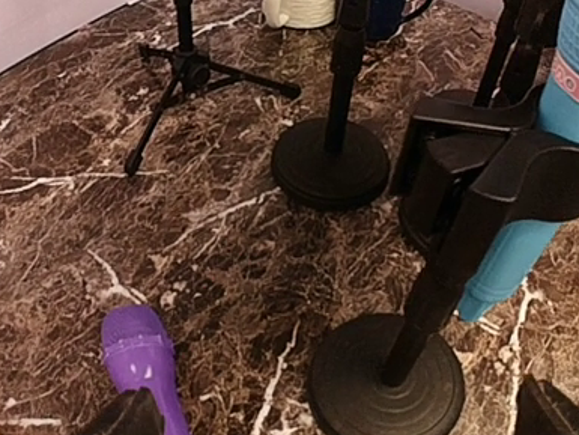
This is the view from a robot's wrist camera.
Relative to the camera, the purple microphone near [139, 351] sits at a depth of 28.4cm.
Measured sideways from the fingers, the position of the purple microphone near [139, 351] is 11.8cm left.
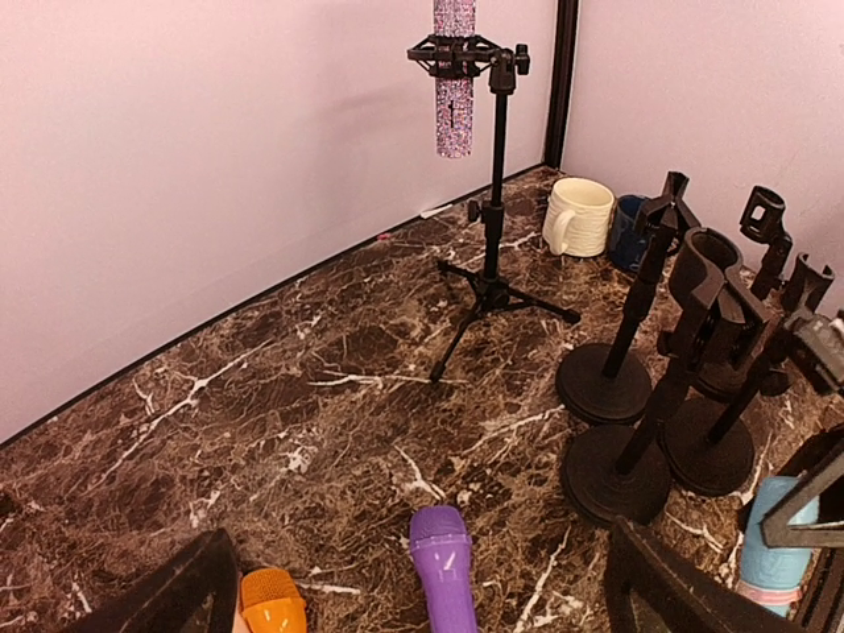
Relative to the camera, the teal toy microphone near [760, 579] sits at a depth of 16.2cm.
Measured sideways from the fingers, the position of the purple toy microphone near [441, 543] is 1.9cm right.
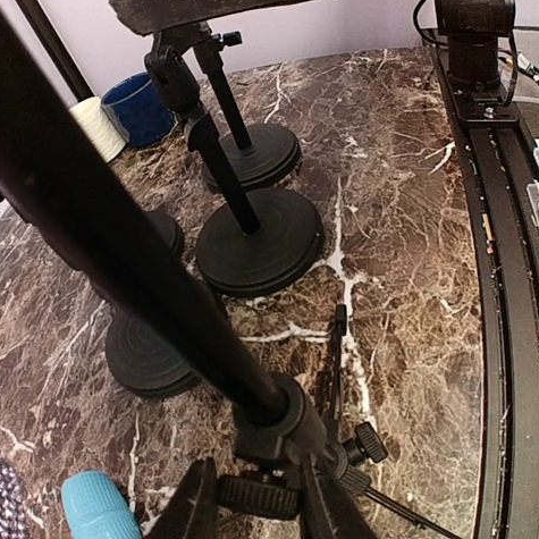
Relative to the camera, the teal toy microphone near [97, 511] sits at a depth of 19.6cm.
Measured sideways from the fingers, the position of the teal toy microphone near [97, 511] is 9.8cm left.
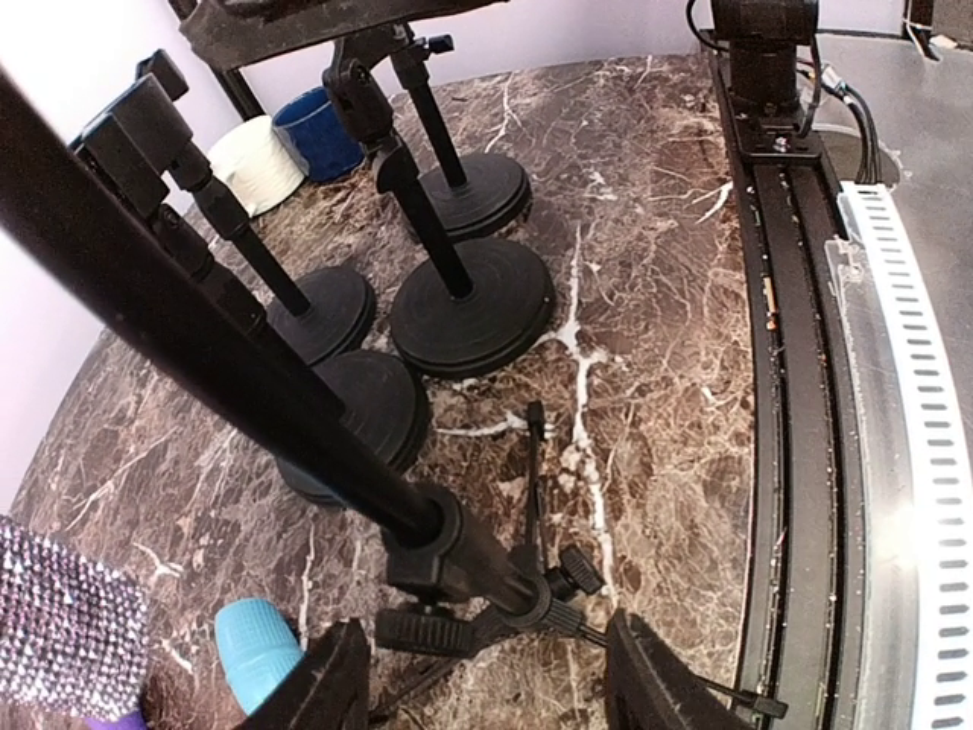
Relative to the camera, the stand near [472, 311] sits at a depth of 33.0cm.
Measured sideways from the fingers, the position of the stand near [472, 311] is 0.5cm left.
